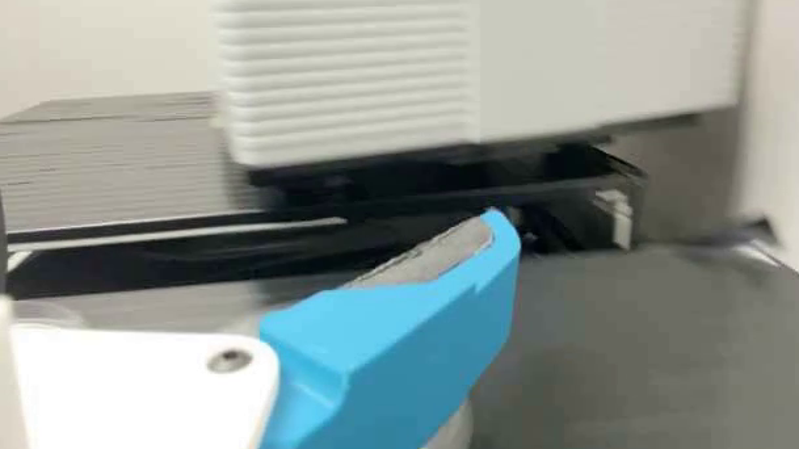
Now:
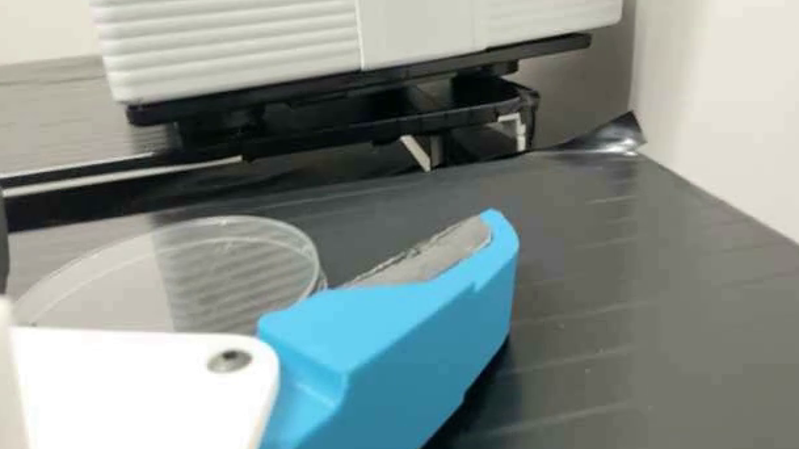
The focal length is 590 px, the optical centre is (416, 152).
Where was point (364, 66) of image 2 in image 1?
[478, 139]
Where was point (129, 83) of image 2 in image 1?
[254, 148]
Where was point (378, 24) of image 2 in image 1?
[493, 99]
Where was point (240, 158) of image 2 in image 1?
[341, 219]
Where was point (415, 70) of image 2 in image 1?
[524, 144]
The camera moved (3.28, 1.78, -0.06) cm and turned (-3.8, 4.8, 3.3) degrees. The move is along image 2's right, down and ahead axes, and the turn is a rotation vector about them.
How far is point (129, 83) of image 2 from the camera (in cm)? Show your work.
In image 1: (254, 148)
Lens distortion: small
Without the rotation = (254, 148) rotated by (3.8, -4.8, -3.3) degrees = (198, 119)
Shift in x = 198 − 129 = 69 px
Pixels from centre = 198 − 416 = -218 px
Depth = (focal length × move right − pixels from centre × move ahead) / shift = (590 × 3.28 − (-218) × (-0.06)) / 69 = (1935.2 − 13.08) / 69 = 1922.12 / 69 = 27.9 cm
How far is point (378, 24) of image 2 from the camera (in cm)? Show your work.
In image 1: (493, 99)
Lens distortion: small
Without the rotation = (493, 99) rotated by (3.8, -4.8, -3.3) degrees = (439, 57)
Shift in x = 439 − 378 = 61 px
Pixels from centre = 439 − 416 = 23 px
Depth = (focal length × move right − pixels from centre × move ahead) / shift = (590 × 3.28 − 23 × (-0.06)) / 61 = (1935.2 − (-1.38)) / 61 = 1936.58 / 61 = 31.7 cm
